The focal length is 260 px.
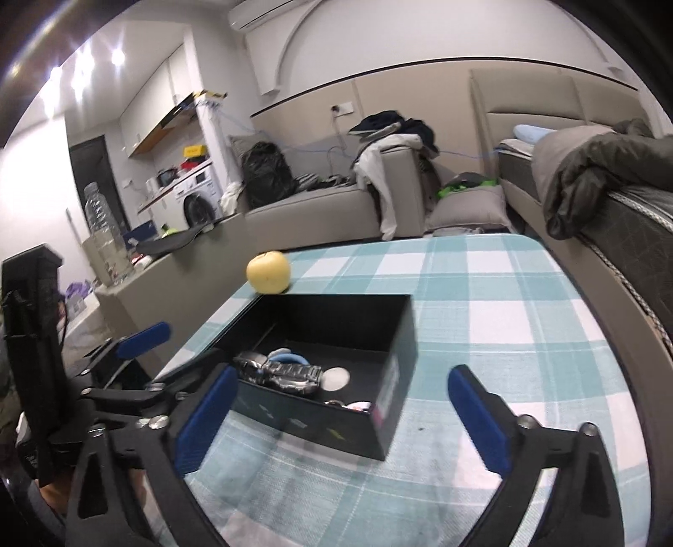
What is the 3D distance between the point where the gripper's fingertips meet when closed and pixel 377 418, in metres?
0.042

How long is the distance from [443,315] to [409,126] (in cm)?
133.1

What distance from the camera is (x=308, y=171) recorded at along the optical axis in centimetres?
181.2

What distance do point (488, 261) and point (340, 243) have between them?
119.0 centimetres

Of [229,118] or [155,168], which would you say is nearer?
[229,118]

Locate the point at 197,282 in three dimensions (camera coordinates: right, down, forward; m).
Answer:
(-0.295, -0.018, 0.460)

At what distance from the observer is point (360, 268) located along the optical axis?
0.447 m

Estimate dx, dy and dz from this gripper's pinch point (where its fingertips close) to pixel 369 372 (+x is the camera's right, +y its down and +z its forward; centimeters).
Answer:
(2.3, 4.2, 11.3)

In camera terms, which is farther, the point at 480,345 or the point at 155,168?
the point at 155,168

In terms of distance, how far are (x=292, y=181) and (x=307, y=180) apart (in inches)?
6.88

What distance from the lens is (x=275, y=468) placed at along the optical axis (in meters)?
0.171

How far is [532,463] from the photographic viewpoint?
0.044 metres

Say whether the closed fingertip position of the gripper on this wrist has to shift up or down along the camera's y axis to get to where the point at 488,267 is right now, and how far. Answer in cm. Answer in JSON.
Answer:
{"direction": "up", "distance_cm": 7.2}

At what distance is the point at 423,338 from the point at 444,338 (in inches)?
0.88

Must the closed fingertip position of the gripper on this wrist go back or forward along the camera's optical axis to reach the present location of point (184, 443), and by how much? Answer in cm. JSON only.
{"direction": "back", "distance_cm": 7.0}

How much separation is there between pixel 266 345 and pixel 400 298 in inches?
6.43

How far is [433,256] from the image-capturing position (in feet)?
1.374

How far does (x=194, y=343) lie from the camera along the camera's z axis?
1.199 ft

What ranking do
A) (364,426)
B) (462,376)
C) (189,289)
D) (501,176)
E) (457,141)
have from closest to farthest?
1. (462,376)
2. (364,426)
3. (189,289)
4. (501,176)
5. (457,141)

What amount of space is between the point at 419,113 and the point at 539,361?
1.930 m

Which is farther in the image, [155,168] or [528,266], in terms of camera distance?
[155,168]

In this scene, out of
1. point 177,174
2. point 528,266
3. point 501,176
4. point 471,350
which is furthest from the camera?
point 177,174

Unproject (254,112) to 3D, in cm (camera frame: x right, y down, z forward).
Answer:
(-81.9, -162.8, 184.2)

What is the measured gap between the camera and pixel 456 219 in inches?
49.61

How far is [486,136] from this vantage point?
1307 millimetres

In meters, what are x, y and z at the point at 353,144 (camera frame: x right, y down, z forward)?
(0.062, -1.033, 1.619)

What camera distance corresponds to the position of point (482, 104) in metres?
1.219
